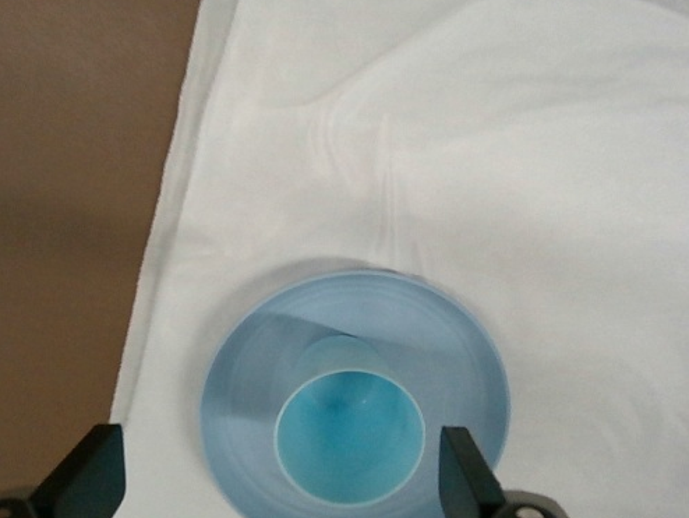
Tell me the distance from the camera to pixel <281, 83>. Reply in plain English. It's roughly 31.4 centimeters from the lens.
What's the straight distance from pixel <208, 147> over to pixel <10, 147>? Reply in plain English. Estimated: 11.7 centimeters.
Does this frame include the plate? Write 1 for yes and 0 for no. 1
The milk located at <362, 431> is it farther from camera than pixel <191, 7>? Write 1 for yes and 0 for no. I can't see the milk here.
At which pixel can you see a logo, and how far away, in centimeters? There isn't a logo in this view.
